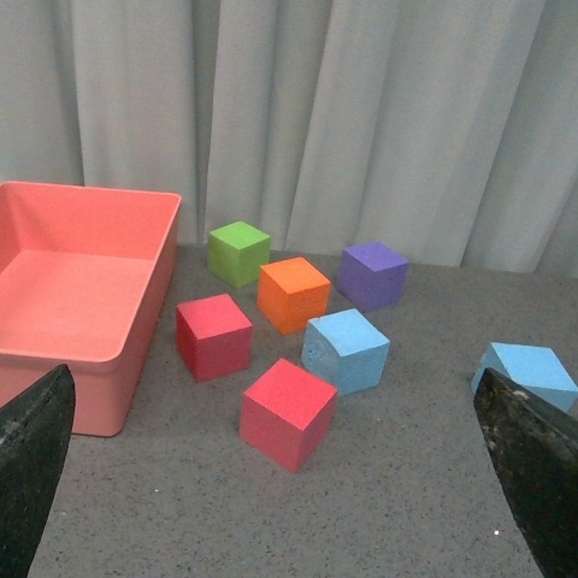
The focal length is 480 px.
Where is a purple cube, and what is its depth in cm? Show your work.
Pixel: (373, 271)
Edges: (339, 269), (402, 284)
Span in the image = sqrt((402 - 339)^2 + (284 - 269)^2) = 65 px
Physical span ≈ 8.1 cm
Depth = focal length * physical span / span in the image = 480 * 8.1 / 65 = 59.8 cm
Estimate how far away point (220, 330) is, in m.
0.466
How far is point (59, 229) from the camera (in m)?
0.662
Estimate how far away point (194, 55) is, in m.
0.610
